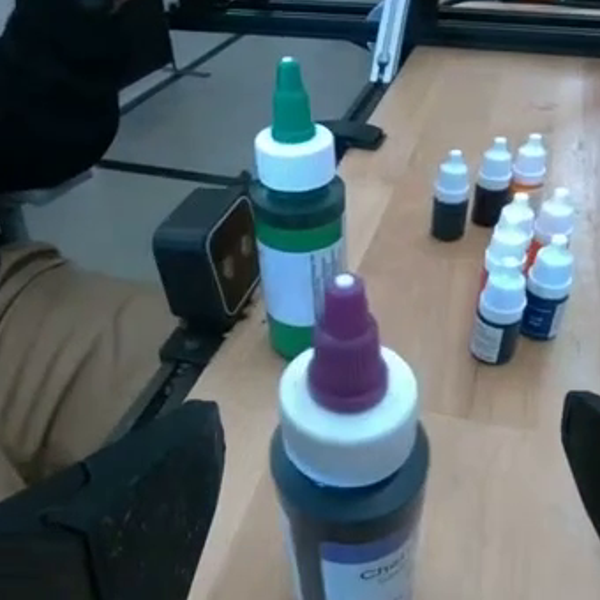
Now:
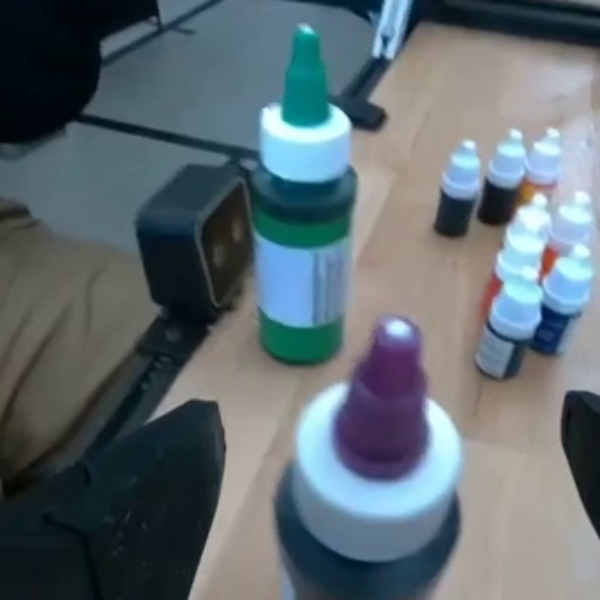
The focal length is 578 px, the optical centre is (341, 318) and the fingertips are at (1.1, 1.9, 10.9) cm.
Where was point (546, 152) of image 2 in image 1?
[531, 155]
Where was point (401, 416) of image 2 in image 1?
[358, 353]
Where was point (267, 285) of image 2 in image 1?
[271, 288]
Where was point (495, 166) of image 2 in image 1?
[484, 172]
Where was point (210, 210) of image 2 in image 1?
[217, 226]
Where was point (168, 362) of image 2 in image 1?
[189, 368]
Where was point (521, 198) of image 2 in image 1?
[508, 198]
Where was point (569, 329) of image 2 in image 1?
[558, 314]
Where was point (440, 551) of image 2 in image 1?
[414, 480]
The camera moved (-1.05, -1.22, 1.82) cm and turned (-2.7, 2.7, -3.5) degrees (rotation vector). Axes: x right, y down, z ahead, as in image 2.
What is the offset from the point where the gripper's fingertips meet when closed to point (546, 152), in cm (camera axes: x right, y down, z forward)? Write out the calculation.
Same point in image 1: (531, 155)
Lens distortion: small
Corrected for the turn = (531, 155) rotated by (2.7, -2.7, 3.5) degrees = (514, 139)
Shift in x = 514 - 546 = -32 px
Pixels from centre = 514 - 341 = 173 px
Depth = (focal length * move right - pixels from centre * move ahead) / shift = (578 * (-1.05) - 173 * 1.82) / (-32) = (-606.9 - 314.86) / (-32) = -921.76 / (-32) = 28.8 cm
Right of the camera = (x - centre x) * depth / focal length = (546 - 341) * 28.8 / 578 = 10.2 cm
Down from the camera = (y - centre y) * depth / focal length = (152 - 318) * 28.8 / 578 = -8.3 cm
From the fingertips = (right, down, depth) - fingertips = (10.2, -8.3, 28.8) - (1.1, 1.9, 10.9) = (9.1, -10.2, 17.9) cm
If I closed now, would that point be between the fingertips? no
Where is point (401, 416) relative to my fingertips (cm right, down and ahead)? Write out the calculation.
Same point in image 1: (358, 353)
Lens distortion: small
Corrected for the turn = (358, 353) rotated by (2.7, -2.7, 3.5) degrees = (329, 326)
Shift in y = 326 - 416 = -90 px
Pixels from centre = 326 - 318 = 8 px
Depth = (focal length * move down - pixels from centre * move ahead) / shift = (578 * (-1.22) - 8 * 1.82) / (-90) = (-705.16 - 14.56) / (-90) = -719.72 / (-90) = 8.0 cm
Right of the camera = (x - centre x) * depth / focal length = (401 - 341) * 8.0 / 578 = 0.8 cm
Down from the camera = (y - centre y) * depth / focal length = (416 - 318) * 8.0 / 578 = 1.4 cm
From the fingertips = (right, down, depth) - fingertips = (0.8, 1.4, 8.0) - (1.1, 1.9, 10.9) = (-0.3, -0.5, -2.9) cm
If I closed now, would that point be between the fingertips? maybe
